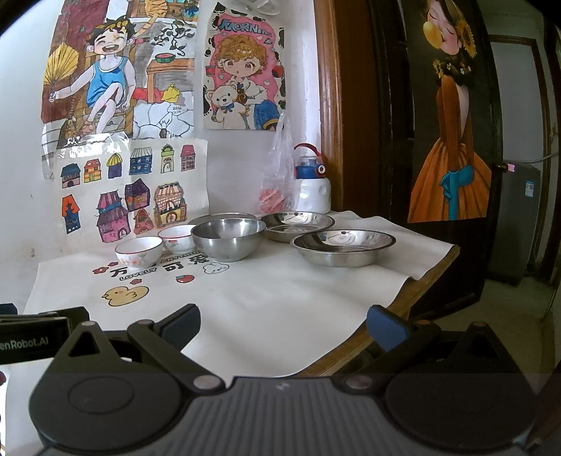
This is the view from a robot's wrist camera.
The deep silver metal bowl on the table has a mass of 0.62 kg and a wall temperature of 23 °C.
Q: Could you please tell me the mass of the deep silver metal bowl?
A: The deep silver metal bowl has a mass of 0.62 kg.
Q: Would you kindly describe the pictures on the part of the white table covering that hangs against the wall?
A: It is printed with colourful little houses.
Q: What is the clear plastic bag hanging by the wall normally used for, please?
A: Carrying or storing things.
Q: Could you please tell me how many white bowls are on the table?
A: There are two white bowls on the table.
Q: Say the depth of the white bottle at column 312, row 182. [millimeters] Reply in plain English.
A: Its depth is about 669 millimeters.
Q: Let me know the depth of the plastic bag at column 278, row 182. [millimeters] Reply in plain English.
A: Depth: 654 millimeters.
